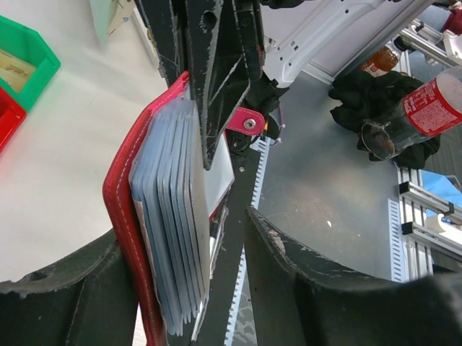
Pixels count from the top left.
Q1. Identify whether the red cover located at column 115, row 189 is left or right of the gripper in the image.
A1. left

